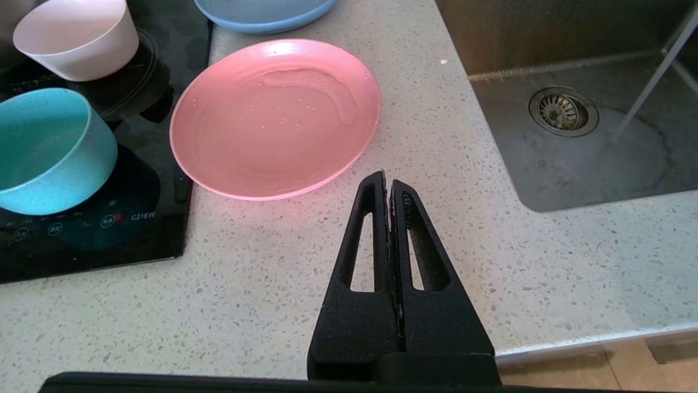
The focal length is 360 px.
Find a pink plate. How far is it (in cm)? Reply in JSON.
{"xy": [275, 118], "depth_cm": 37.0}
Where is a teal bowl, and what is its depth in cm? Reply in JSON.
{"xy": [49, 150], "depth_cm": 35.9}
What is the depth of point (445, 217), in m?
0.292
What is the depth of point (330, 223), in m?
0.299
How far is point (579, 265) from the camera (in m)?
0.265
